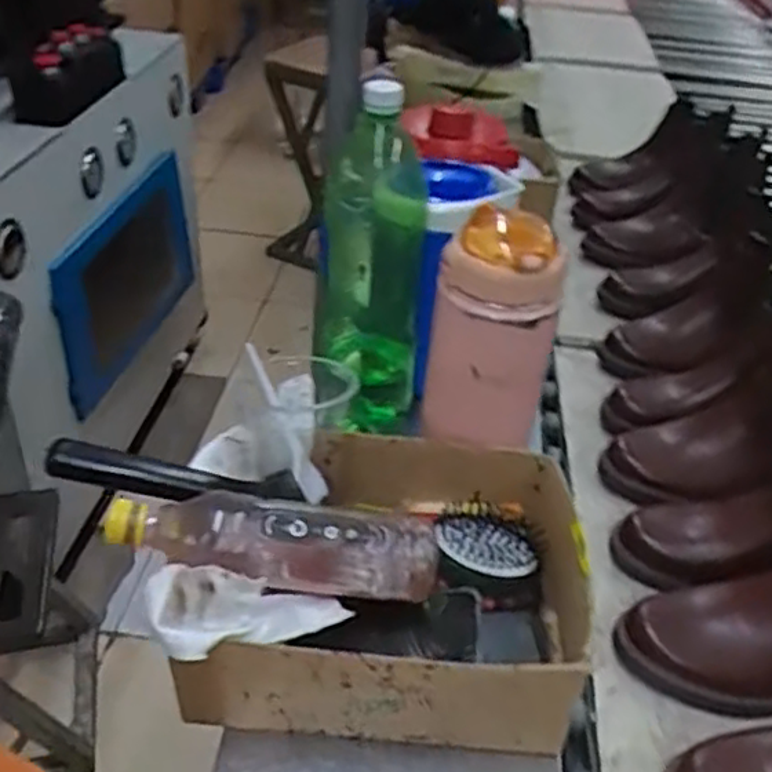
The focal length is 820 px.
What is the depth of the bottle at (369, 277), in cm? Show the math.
Edges: (386, 78), (357, 430)
Actual span ≈ 32.3 cm
Span in pixels = √((386 - 357)² + (430 - 78)²) = 353 px
Depth = focal length × actual span / span in pixels = 820 × 32.3 / 353 = 75.0 cm
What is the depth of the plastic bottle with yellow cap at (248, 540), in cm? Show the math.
Edges: (100, 522), (437, 564)
Actual span ≈ 22.8 cm
Span in pixels = √((437 - 100)² + (564 - 522)²) = 340 px
Depth = focal length × actual span / span in pixels = 820 × 22.8 / 340 = 55.0 cm
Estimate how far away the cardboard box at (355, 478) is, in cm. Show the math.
Edges: (169, 661), (589, 661)
Actual span ≈ 31.0 cm
Span in pixels = 589 - 169 = 420 px
Depth = focal length × actual span / span in pixels = 820 × 31.0 / 420 = 60.5 cm
